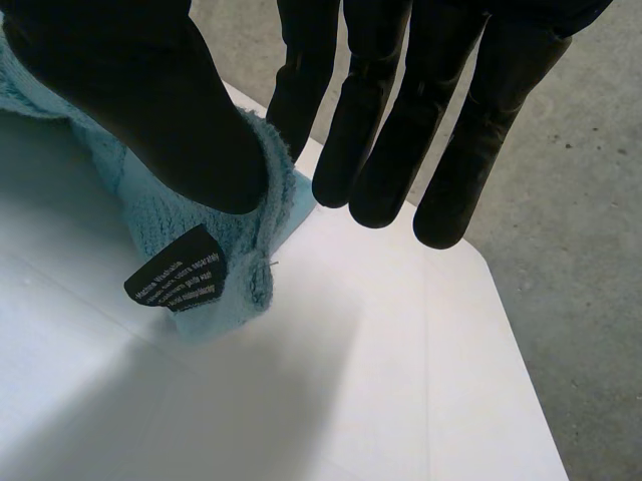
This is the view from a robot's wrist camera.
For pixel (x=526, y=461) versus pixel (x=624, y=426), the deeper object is pixel (x=624, y=426).
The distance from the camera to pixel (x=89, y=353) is 16.6 centimeters.
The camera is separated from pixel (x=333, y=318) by 28.2 centimeters.
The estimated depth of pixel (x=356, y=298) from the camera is 32.3 centimeters.
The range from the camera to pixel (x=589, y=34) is 53.9 centimeters.
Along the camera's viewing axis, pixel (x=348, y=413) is 21.8 centimeters out.
